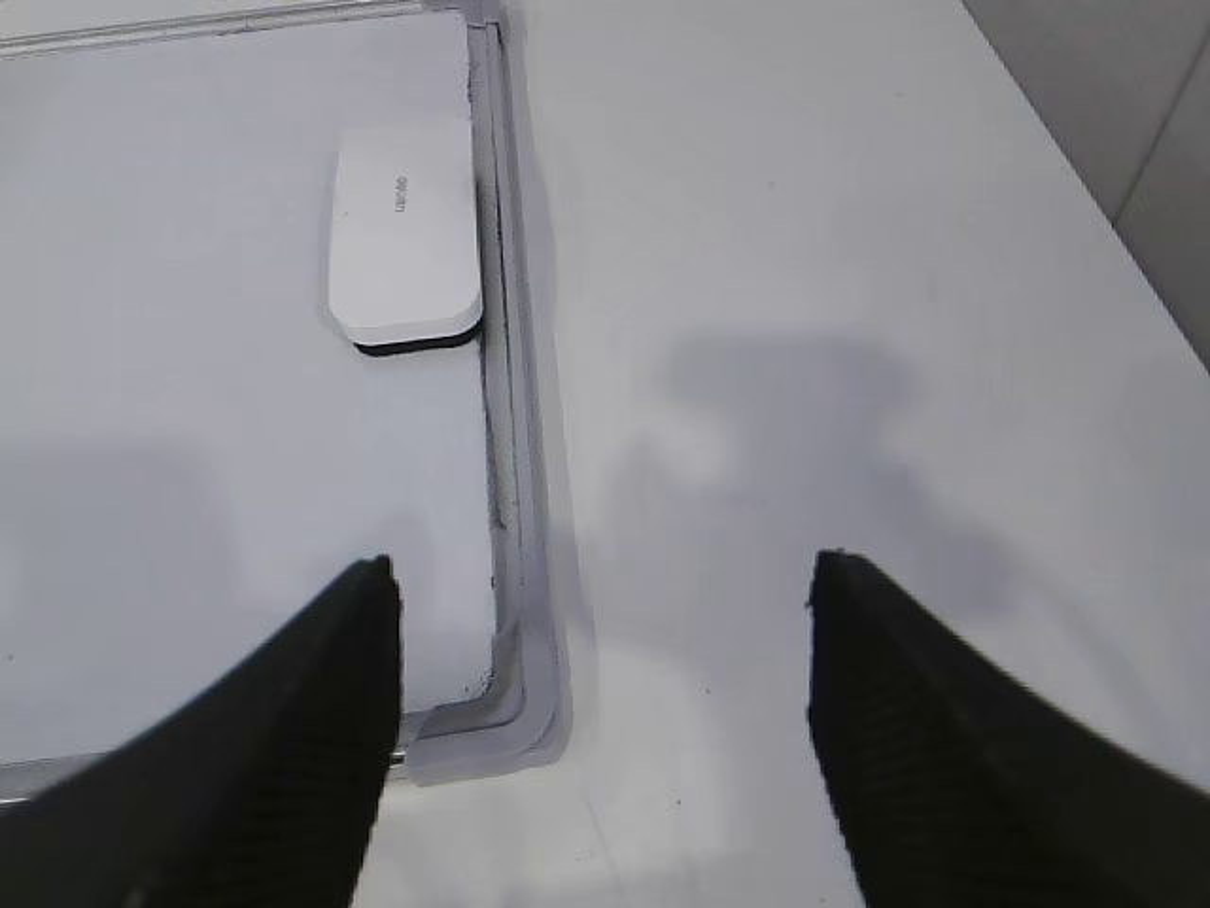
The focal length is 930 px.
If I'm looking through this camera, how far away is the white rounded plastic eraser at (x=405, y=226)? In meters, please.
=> 0.392 m
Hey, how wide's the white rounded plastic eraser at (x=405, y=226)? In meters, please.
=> 0.060 m
